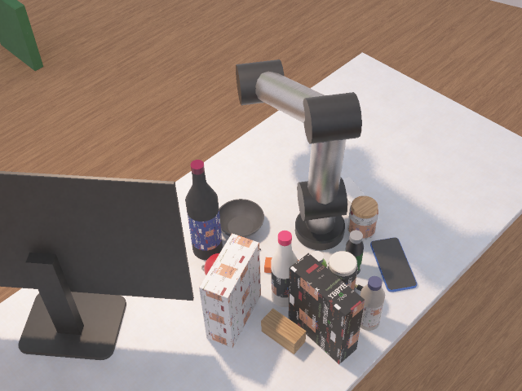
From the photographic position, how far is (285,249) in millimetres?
1489

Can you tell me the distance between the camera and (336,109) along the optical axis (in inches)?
55.21

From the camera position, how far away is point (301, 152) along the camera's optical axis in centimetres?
197.3

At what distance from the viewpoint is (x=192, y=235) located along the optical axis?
1.67m

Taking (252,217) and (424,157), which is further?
(424,157)

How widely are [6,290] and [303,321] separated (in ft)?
4.31

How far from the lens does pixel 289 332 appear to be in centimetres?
153.0

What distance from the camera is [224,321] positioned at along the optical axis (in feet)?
4.87

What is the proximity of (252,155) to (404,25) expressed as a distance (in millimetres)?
1796

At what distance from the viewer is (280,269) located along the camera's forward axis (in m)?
1.52

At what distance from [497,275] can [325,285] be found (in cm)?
121.8

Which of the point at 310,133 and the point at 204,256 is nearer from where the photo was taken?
the point at 310,133

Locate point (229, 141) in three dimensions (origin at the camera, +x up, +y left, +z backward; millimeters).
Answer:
(227, 131, -2905)

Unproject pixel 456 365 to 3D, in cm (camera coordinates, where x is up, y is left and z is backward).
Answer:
(-53.8, -61.8, -219.7)

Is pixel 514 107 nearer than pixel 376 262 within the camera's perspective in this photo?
No

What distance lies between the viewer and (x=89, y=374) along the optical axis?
152.3 centimetres

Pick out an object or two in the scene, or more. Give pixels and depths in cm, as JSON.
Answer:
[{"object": "monitor", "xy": [88, 255], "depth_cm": 138.7}, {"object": "box", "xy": [325, 308], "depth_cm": 143.1}]

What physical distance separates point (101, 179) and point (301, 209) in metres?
0.61
